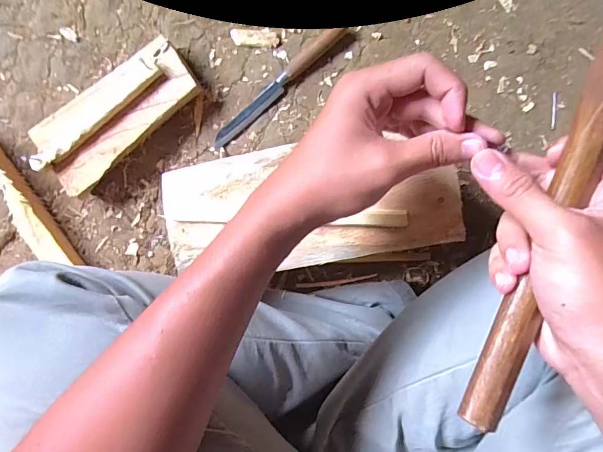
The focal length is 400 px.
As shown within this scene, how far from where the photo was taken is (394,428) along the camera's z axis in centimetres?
35.1

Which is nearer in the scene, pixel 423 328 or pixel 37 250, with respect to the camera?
pixel 423 328

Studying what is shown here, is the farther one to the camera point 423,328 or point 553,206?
point 423,328

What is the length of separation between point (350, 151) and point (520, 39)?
1.337 feet

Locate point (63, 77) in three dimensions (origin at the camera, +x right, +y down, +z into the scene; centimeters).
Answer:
(-29.5, -18.4, 49.4)

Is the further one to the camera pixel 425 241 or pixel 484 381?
pixel 425 241

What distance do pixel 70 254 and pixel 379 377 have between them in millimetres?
391

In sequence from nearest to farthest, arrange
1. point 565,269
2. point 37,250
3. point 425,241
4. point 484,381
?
point 565,269, point 484,381, point 425,241, point 37,250

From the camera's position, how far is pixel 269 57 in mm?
490

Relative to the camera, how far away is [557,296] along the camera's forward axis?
0.191 m

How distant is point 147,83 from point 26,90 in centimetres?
17.0

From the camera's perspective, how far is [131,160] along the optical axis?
1.621ft

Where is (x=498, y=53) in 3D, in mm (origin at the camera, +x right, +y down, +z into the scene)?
(246, -215, 493)

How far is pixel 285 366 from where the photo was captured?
0.368 meters

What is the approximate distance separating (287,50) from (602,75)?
13.95 inches

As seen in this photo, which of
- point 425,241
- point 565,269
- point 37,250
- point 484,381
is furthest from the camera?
point 37,250

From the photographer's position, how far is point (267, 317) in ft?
1.248

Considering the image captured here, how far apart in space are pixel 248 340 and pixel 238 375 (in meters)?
0.030

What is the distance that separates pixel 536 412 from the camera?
29.9 cm

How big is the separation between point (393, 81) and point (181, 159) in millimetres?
340

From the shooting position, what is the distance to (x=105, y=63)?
19.51 inches

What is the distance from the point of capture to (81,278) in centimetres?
29.9

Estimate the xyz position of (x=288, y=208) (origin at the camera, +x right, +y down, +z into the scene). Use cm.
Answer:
(-0.8, -1.0, 23.6)
